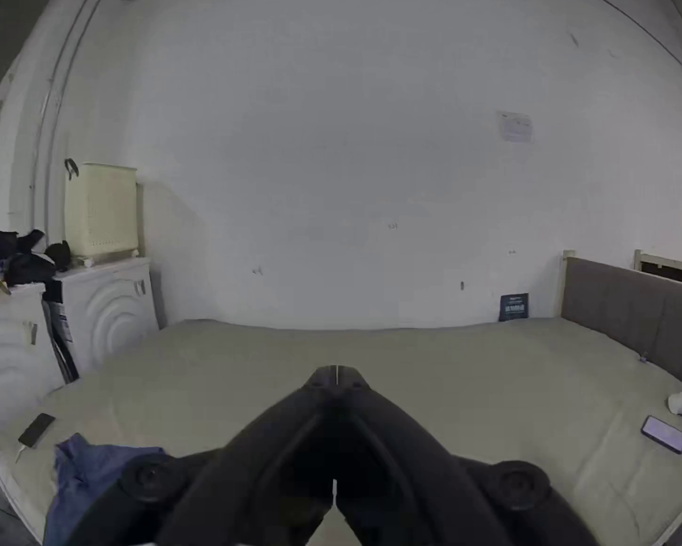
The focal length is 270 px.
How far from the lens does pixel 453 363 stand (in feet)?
2.726

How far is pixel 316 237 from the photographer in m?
1.192

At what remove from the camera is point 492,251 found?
3.736 feet

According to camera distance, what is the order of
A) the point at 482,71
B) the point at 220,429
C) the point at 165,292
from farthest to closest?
the point at 165,292, the point at 482,71, the point at 220,429

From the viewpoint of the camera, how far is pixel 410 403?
646 mm

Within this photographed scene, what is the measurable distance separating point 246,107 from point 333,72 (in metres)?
0.467

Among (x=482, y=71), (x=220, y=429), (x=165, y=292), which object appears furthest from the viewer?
(x=165, y=292)

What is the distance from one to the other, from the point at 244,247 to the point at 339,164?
59.6 cm

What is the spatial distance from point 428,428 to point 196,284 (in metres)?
1.258

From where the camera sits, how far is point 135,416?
50.2 centimetres

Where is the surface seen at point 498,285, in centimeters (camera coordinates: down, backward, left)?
(7.2, -116.4, -76.9)

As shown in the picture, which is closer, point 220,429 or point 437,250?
point 220,429

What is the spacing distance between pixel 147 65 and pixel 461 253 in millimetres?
2239

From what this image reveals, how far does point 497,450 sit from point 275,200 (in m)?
1.221

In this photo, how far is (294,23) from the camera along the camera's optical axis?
1005mm

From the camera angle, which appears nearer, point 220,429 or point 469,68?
point 220,429

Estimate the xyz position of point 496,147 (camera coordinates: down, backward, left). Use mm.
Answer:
(-592, -1045, -748)

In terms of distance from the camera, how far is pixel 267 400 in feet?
2.176

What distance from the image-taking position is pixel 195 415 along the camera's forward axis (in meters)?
0.560

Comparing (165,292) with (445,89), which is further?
(165,292)

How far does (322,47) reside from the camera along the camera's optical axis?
3.368 feet

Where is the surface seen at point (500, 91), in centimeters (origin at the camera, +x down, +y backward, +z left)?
(-90.1, -97.8, -81.5)

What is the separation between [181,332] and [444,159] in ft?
4.750
